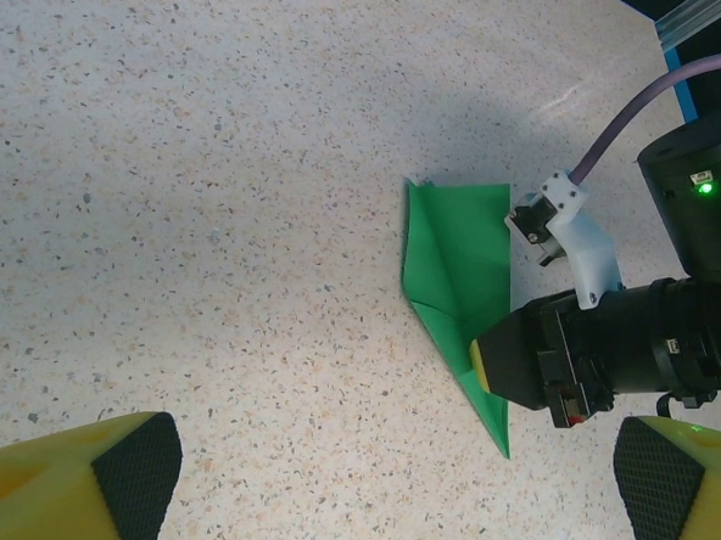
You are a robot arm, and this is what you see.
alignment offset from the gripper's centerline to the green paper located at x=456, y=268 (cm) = right 4.2, down 8.6
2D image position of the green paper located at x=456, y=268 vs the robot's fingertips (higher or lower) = higher
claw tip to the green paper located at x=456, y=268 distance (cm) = 25.6
